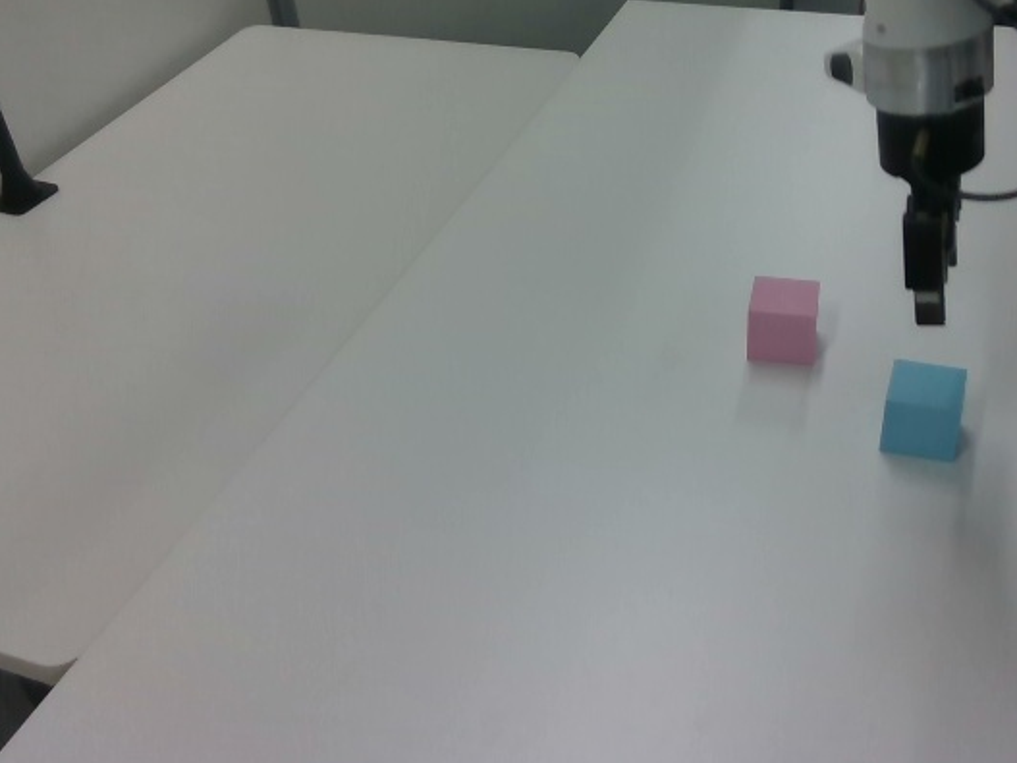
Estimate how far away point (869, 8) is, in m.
0.815
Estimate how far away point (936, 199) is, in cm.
85.4
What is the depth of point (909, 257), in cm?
84.9
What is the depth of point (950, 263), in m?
0.966
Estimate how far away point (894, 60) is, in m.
0.807
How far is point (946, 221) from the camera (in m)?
0.871
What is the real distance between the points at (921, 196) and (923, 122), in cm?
5.5
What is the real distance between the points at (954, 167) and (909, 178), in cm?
3.1
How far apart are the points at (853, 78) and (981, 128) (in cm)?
9.8
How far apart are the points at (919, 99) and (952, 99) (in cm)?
2.2
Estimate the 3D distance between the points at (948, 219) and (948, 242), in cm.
1.7
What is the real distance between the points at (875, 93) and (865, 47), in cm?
3.3
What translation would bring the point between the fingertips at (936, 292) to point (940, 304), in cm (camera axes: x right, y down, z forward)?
-1.4, 1.0, -5.2
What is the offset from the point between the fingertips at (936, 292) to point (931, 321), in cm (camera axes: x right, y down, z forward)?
-2.0, 2.3, -4.8
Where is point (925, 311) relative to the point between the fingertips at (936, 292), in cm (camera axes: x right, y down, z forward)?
-2.5, 1.6, -5.1
